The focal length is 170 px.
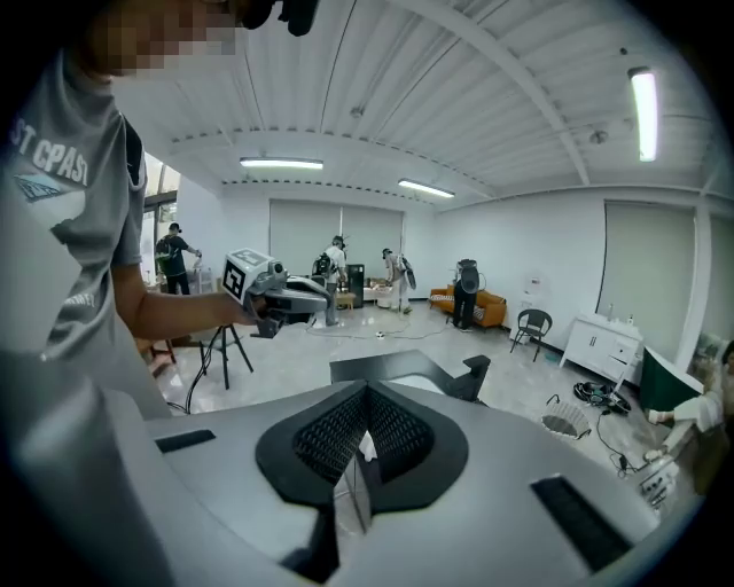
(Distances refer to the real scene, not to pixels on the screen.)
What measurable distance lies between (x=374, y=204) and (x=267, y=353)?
155.33 inches

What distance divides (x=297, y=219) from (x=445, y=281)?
415.0 cm

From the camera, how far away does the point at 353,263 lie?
437.3 cm

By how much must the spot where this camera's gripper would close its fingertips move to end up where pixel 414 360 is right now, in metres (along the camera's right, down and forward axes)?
(0.230, 0.273, 0.693)

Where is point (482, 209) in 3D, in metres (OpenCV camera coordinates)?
(2.581, -1.936, 3.304)

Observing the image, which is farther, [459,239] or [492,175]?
[459,239]

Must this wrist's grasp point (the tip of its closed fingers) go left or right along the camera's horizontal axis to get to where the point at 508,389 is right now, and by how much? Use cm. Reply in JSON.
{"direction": "right", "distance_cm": 152.8}

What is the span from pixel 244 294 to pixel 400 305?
3649mm

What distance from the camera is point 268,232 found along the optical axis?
3.552 m

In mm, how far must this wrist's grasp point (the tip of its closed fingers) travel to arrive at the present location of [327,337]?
2585

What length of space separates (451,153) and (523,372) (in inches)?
126.02

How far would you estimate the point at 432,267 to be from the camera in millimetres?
4972

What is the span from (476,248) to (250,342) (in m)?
4.750

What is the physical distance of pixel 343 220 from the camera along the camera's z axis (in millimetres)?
4066

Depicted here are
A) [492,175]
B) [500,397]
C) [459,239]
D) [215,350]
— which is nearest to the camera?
[500,397]

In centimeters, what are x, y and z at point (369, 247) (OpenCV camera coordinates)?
(2.3, -122.4, 441.0)

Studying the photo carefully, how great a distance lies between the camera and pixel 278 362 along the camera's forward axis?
1.807 m

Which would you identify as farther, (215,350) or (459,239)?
(459,239)

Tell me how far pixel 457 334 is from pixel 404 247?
272.0 cm

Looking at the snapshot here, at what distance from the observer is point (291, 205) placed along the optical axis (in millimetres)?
3616

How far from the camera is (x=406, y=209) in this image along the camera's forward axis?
435.1 centimetres

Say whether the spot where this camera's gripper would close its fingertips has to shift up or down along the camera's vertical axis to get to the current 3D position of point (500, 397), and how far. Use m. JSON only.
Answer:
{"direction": "down", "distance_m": 0.998}

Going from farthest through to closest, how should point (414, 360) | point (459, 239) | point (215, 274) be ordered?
point (459, 239) > point (215, 274) > point (414, 360)

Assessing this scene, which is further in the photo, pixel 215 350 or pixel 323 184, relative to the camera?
pixel 323 184

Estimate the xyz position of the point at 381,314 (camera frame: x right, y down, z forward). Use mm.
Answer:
(267, 450, 3711)

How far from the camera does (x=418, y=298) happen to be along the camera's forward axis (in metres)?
5.067

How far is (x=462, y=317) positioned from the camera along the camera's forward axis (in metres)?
3.045
